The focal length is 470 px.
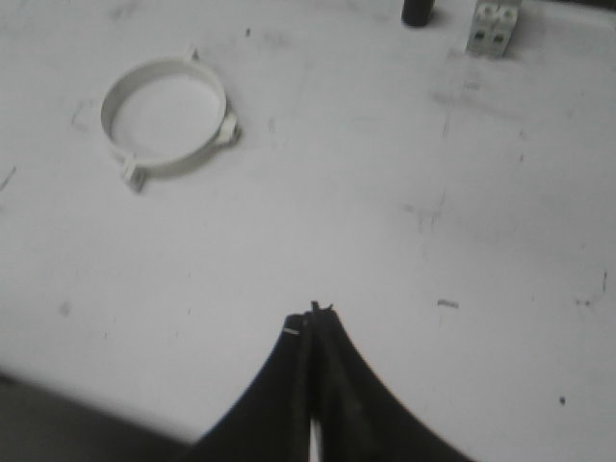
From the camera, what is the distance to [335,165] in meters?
0.423

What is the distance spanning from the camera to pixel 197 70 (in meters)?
0.476

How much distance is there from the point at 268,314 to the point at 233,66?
26.7cm

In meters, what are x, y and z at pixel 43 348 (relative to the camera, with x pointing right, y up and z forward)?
(-0.193, -0.095, 0.354)

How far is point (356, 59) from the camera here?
0.484 m

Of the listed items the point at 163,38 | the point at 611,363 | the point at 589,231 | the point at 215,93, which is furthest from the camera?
the point at 163,38

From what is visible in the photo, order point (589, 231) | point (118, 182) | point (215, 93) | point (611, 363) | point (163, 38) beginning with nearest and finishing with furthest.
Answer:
point (611, 363), point (589, 231), point (118, 182), point (215, 93), point (163, 38)

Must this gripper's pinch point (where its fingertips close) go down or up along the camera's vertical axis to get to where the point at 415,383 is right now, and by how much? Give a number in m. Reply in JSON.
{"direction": "down", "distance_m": 0.081}

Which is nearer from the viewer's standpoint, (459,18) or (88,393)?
(88,393)

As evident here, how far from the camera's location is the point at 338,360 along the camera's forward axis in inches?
3.45

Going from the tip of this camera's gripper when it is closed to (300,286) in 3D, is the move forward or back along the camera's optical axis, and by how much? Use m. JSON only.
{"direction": "forward", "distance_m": 0.252}

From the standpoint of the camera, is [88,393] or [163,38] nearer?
[88,393]

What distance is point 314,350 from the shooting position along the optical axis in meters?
0.093

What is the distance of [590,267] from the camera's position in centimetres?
36.4

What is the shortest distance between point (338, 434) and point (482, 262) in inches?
13.07

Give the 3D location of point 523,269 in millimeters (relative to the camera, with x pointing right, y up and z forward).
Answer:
(167, -38, 365)

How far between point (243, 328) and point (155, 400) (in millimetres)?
77

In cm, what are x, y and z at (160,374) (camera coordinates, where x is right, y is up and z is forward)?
(-10.3, -11.1, 34.0)

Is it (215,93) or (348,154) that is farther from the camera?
(215,93)

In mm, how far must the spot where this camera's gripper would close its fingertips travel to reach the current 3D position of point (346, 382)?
37

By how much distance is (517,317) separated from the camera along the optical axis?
1.142ft

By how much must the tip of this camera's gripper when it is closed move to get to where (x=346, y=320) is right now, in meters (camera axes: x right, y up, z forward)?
(0.028, -0.043, 0.237)

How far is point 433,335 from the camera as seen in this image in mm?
345

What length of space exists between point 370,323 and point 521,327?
0.108 m

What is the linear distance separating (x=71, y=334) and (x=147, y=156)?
167 mm

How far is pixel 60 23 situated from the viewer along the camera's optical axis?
0.531 metres

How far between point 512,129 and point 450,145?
0.193ft
